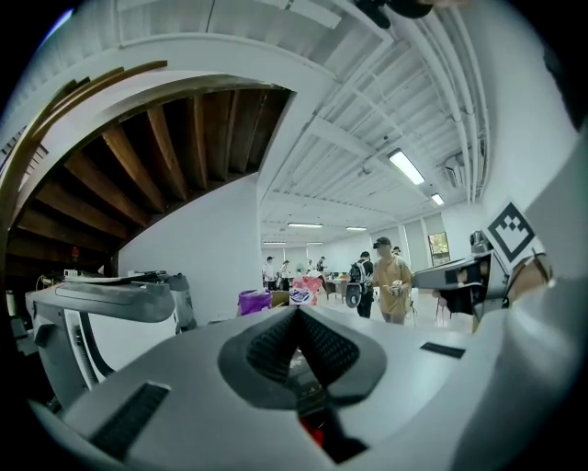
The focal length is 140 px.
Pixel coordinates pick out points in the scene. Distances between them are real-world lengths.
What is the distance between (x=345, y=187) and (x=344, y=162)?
0.79 m

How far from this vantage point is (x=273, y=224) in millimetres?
4098

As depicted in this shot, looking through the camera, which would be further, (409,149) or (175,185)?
(409,149)

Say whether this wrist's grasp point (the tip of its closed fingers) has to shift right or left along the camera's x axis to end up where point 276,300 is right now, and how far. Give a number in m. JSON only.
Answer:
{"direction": "left", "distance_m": 0.172}

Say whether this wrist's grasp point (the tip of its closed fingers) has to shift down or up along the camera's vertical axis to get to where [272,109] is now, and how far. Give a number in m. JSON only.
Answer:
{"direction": "up", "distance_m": 1.245}

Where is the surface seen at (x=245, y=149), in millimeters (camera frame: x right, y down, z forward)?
(-516, -951, 1303)

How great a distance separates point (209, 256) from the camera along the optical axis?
1.40 m

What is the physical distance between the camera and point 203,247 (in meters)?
1.38

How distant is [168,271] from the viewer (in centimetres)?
114.7

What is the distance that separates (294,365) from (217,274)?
4.537ft

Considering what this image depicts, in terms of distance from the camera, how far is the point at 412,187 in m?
2.21

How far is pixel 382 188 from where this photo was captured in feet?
8.66

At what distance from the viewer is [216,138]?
0.95 metres

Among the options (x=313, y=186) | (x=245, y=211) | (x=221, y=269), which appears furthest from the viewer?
(x=313, y=186)

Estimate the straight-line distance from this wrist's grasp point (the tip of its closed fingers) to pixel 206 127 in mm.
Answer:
1369

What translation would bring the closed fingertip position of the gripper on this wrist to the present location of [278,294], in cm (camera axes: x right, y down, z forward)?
(-15.0, 49.8, 115.9)

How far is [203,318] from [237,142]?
1.89 m

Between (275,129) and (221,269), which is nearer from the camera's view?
(275,129)

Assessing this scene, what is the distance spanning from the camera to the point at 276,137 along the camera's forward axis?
1.19 metres

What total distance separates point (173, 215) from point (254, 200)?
40.06 inches

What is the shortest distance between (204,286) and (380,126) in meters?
2.74

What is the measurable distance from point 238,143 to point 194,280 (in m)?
1.51

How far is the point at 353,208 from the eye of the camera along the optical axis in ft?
11.66

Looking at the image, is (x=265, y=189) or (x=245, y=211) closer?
(x=245, y=211)

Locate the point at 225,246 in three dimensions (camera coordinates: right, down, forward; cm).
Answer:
(-79.1, 11.0, 151.1)

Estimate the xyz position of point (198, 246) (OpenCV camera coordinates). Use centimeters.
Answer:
(-105.0, 9.5, 136.0)

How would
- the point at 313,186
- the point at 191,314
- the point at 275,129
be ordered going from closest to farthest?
1. the point at 191,314
2. the point at 275,129
3. the point at 313,186
